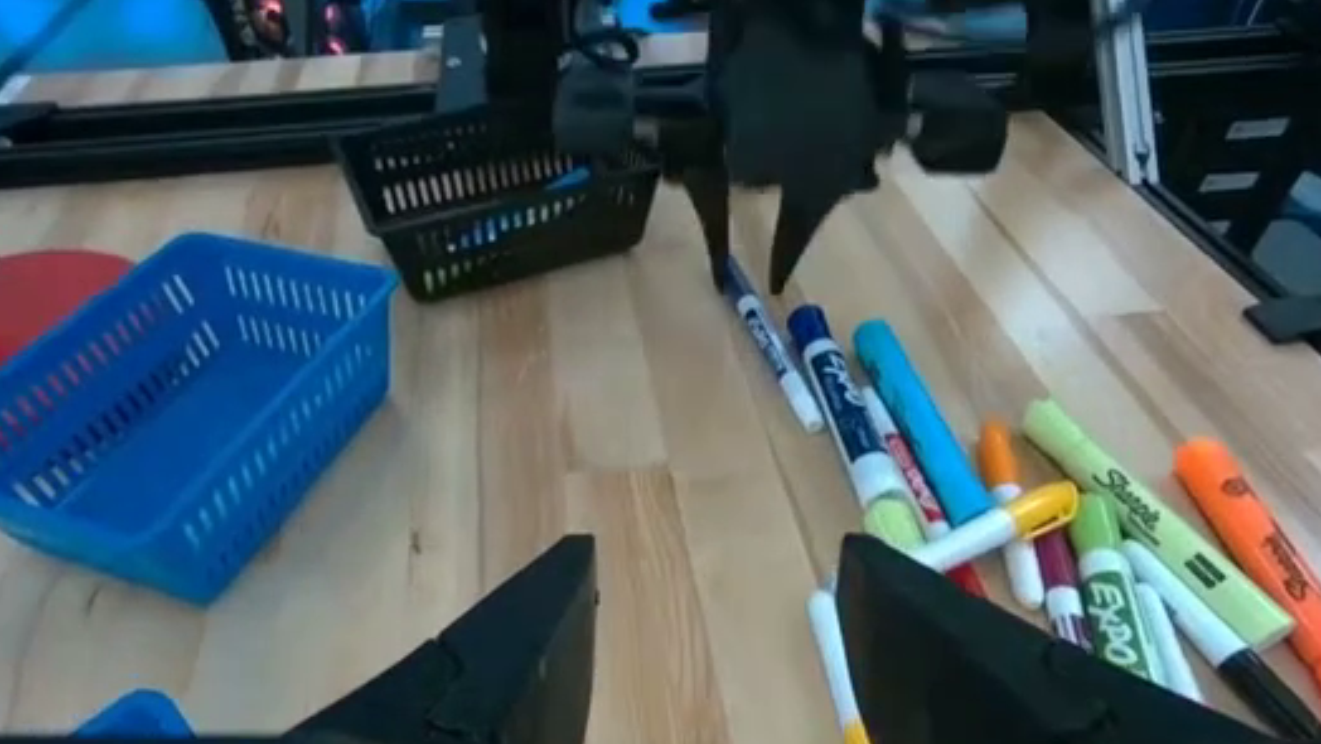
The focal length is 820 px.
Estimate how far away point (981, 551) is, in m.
0.28
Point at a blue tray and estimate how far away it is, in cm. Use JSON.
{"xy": [142, 442], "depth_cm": 34.6}
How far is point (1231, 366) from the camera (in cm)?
37.9
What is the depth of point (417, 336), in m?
0.40
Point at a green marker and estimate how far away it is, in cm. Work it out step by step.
Pixel: (1155, 525)
Edge pixels: (1030, 410), (1279, 638)
Size in the image = √((1279 - 1030)² + (638 - 410)²) = 338 px
Real size ≈ 11.6 cm
Depth = focal length · real size / size in the image = 820 · 11.6 / 338 = 28.1 cm
